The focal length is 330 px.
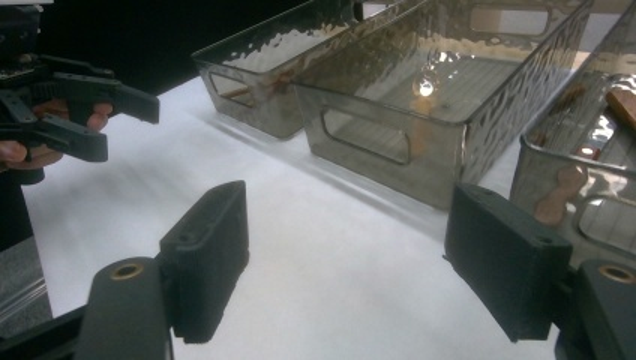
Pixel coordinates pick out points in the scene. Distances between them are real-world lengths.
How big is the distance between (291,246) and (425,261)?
0.09m

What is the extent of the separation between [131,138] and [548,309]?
1.508ft

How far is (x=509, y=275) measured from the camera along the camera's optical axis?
73 mm

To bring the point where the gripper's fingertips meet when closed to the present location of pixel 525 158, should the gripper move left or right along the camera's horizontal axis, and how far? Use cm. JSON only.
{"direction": "right", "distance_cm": 9.7}

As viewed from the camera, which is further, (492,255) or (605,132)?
(605,132)

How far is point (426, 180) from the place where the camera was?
227mm

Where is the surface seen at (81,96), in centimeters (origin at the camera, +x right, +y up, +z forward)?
(-20.0, 7.1, 27.5)

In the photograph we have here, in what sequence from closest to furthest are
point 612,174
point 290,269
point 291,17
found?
point 612,174 < point 290,269 < point 291,17

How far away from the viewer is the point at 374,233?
0.23m

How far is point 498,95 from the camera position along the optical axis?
205 mm

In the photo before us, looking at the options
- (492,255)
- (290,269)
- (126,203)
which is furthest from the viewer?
(126,203)

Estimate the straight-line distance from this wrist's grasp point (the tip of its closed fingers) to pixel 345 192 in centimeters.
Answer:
16.0

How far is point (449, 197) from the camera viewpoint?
223 millimetres

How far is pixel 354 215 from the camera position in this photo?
252mm

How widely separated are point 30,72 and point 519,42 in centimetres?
47.3

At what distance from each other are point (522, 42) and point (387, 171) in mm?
256

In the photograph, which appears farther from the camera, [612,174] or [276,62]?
[276,62]

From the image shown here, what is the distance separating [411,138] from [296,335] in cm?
14.1

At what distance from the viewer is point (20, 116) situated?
22.2 cm

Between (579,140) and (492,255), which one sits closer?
(492,255)

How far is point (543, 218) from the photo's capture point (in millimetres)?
176

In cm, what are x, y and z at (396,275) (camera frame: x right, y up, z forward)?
(5.0, -6.0, 20.7)

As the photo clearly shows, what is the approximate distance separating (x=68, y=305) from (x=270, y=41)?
1.253 feet

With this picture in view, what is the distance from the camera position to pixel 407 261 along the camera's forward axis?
213mm

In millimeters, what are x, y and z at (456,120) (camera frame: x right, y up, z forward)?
(134, 57, 314)

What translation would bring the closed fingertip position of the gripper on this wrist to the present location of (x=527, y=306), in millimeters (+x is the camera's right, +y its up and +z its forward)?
(36, -21, -43)

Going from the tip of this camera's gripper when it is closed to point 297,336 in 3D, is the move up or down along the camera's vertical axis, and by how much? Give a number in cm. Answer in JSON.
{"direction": "down", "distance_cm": 8.5}
